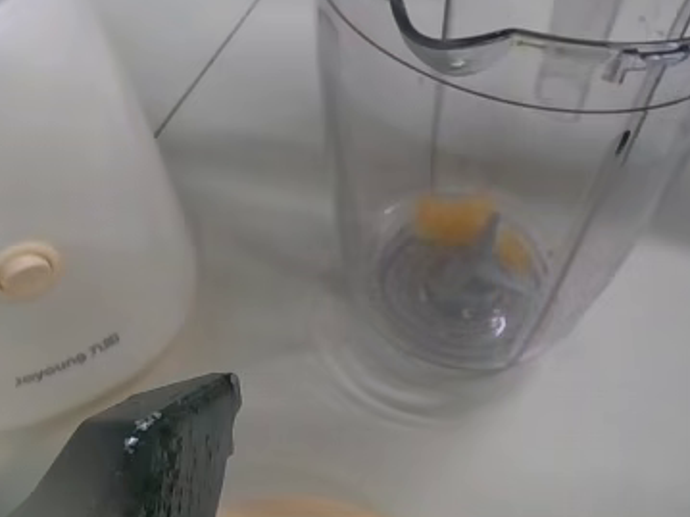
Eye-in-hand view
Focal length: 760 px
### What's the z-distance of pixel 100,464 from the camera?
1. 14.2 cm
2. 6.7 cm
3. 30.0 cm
2

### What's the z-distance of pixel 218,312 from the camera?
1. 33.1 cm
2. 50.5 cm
1

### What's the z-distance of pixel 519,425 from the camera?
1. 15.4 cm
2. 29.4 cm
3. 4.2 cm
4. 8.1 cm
2

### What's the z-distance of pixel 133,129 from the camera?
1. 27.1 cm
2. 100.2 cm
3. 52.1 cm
1

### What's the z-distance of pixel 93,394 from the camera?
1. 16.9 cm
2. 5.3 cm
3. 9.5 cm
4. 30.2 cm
4

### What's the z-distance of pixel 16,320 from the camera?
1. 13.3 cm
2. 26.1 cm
2

